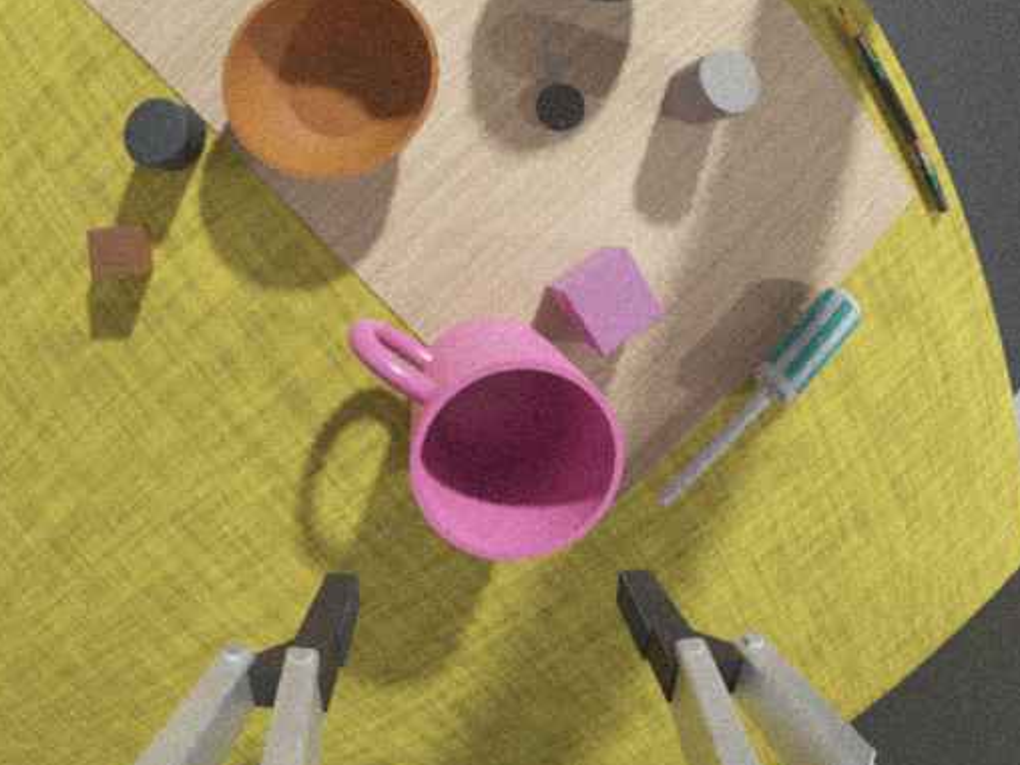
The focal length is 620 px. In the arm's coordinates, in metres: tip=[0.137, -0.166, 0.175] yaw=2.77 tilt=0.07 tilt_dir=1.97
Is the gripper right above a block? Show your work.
Block: pixel (607, 298)
Going straight down, the gripper lands at: (457, 420)
Error right in the picture ~ 0.064 m
Error up in the picture ~ 0.065 m
Picture right, in the arm's axes = (cos(yaw), sin(yaw)) = (cos(2.77), sin(2.77)) = (-0.932, 0.363)
Picture up, in the arm's axes = (-sin(yaw), cos(yaw)) = (-0.363, -0.932)
Move = error right * picture right + error up * picture up = 0.064 * (-0.932, 0.363) + 0.065 * (-0.363, -0.932) = (-0.083, -0.037) m
Target = tip + move = (0.137, -0.166) + (-0.083, -0.037) = (0.054, -0.203) m
Distance to move = sqrt((-0.083)**2 + (-0.037)**2) = 0.091 m
Lined up (within 0.02 m)? 0.091 >= 0.02, so no
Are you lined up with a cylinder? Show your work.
Cylinder: pixel (163, 135)
Going straight down, the gripper lands at: (457, 420)
Error right in the picture ~ -0.131 m
Error up in the picture ~ 0.140 m
Picture right, in the arm's axes = (cos(yaw), sin(yaw)) = (cos(2.77), sin(2.77)) = (-0.932, 0.363)
Picture up, in the arm's axes = (-sin(yaw), cos(yaw)) = (-0.363, -0.932)
Move = error right * picture right + error up * picture up = -0.131 * (-0.932, 0.363) + 0.140 * (-0.363, -0.932) = (0.071, -0.178) m
Target = tip + move = (0.137, -0.166) + (0.071, -0.178) = (0.208, -0.344) m
Distance to move = sqrt(0.071**2 + (-0.178)**2) = 0.192 m
Lined up (within 0.02 m)? 0.192 >= 0.02, so no
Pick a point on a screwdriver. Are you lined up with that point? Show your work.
Screwdriver: pixel (780, 374)
Going straight down, the gripper lands at: (457, 420)
Error right in the picture ~ 0.165 m
Error up in the picture ~ 0.027 m
Picture right, in the arm's axes = (cos(yaw), sin(yaw)) = (cos(2.77), sin(2.77)) = (-0.932, 0.363)
Picture up, in the arm's axes = (-sin(yaw), cos(yaw)) = (-0.363, -0.932)
Move = error right * picture right + error up * picture up = 0.165 * (-0.932, 0.363) + 0.027 * (-0.363, -0.932) = (-0.164, 0.035) m
Target = tip + move = (0.137, -0.166) + (-0.164, 0.035) = (-0.027, -0.131) m
Distance to move = sqrt((-0.164)**2 + 0.035**2) = 0.168 m
Lined up (within 0.02 m)? 0.168 >= 0.02, so no
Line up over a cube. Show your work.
Cube: pixel (119, 251)
Going straight down, the gripper lands at: (457, 420)
Error right in the picture ~ -0.158 m
Error up in the picture ~ 0.089 m
Picture right, in the arm's axes = (cos(yaw), sin(yaw)) = (cos(2.77), sin(2.77)) = (-0.932, 0.363)
Picture up, in the arm's axes = (-sin(yaw), cos(yaw)) = (-0.363, -0.932)
Move = error right * picture right + error up * picture up = -0.158 * (-0.932, 0.363) + 0.089 * (-0.363, -0.932) = (0.115, -0.140) m
Target = tip + move = (0.137, -0.166) + (0.115, -0.140) = (0.252, -0.306) m
Distance to move = sqrt(0.115**2 + (-0.140)**2) = 0.181 m
Lined up already (within 0.02 m)? 0.181 >= 0.02, so no
